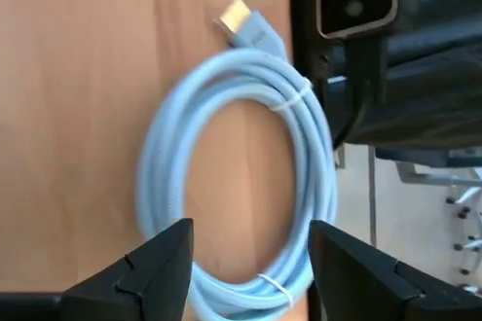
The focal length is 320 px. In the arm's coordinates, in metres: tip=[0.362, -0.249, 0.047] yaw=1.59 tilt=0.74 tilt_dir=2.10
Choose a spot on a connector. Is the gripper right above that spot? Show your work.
Connector: pixel (244, 24)
Where the gripper would land: (175, 217)
Offset right in the picture ≈ 0.039 m
Offset up in the picture ≈ 0.100 m
Picture right, in the arm's axes = (cos(yaw), sin(yaw)) = (cos(1.59), sin(1.59)) = (-0.019, 1.000)
Picture up, in the arm's axes = (-sin(yaw), cos(yaw)) = (-1.000, -0.019)
Move = offset right × picture right + offset up × picture up = 0.039 × (-0.019, 1.000) + 0.100 × (-1.000, -0.019) = (-0.101, 0.037) m
Goal = tip + move = (0.362, -0.249) + (-0.101, 0.037) = (0.261, -0.212) m
Length of the move = √((-0.101)² + 0.037²) = 0.108 m
Lined up (within 0.02 m)? 0.108 ≥ 0.02, so no
